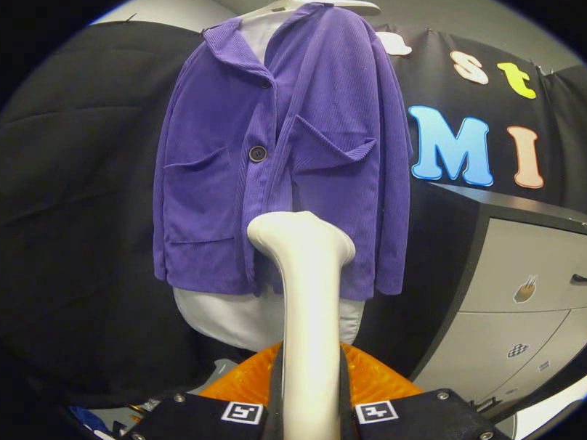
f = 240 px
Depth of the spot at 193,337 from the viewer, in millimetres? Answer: around 1005 mm
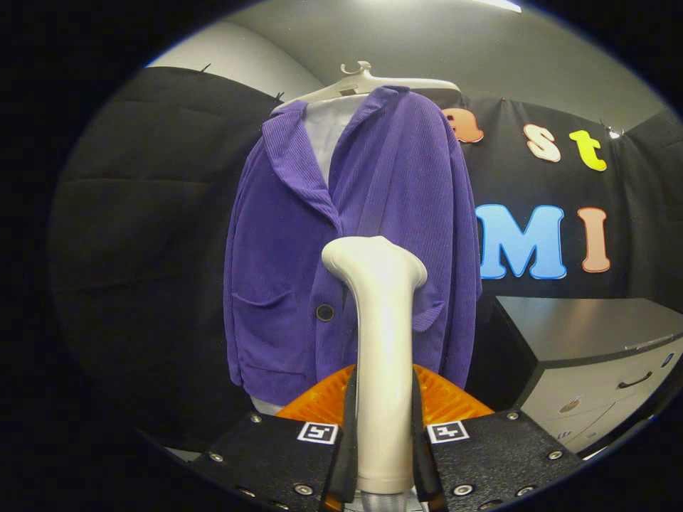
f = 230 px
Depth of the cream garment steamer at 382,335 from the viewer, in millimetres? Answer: around 120 mm
